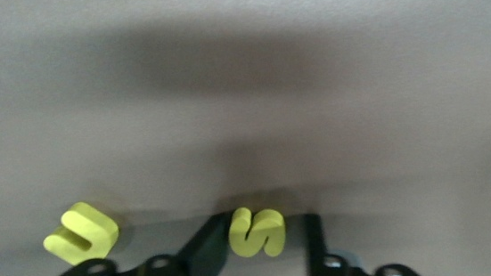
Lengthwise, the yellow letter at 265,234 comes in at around 0.023 m.
